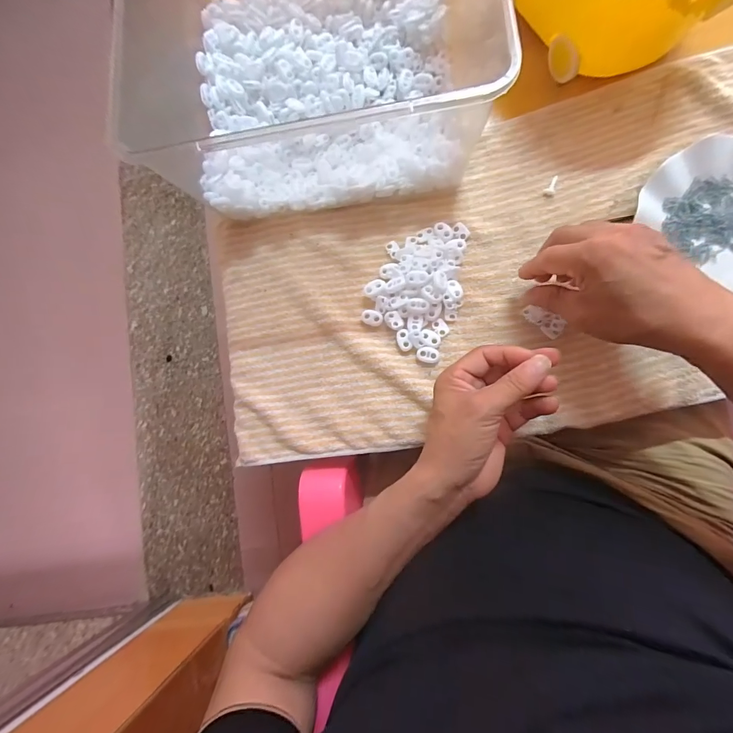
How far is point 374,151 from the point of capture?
0.38m

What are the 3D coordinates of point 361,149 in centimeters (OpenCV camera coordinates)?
(-0.5, -22.9, 39.3)

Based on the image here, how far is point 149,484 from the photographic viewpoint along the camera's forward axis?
0.90 m

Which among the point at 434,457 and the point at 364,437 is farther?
the point at 364,437

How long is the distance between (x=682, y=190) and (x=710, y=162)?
0.04 m

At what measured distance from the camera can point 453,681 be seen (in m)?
0.23

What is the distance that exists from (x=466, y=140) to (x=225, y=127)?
258 mm

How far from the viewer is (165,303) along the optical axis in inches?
39.96

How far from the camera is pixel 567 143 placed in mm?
378

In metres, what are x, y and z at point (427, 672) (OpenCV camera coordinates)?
(0.040, 0.197, 0.240)

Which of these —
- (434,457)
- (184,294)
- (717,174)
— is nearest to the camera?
(434,457)

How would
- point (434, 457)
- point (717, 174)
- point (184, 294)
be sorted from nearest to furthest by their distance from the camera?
point (434, 457)
point (717, 174)
point (184, 294)

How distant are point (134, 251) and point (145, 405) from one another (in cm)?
43.9

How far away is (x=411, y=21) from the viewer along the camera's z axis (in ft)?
1.25

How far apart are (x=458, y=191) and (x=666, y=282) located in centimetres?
21.6

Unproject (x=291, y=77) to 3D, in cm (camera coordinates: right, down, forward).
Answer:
(-8.1, -31.1, 40.0)

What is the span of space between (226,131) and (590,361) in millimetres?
443

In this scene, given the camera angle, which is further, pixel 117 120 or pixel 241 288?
pixel 241 288

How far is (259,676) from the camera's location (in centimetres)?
29.0

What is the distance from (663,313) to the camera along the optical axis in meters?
0.25

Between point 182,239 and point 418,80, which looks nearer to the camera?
point 418,80

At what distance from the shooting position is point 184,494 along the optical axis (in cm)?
90.4

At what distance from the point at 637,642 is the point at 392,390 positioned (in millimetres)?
245
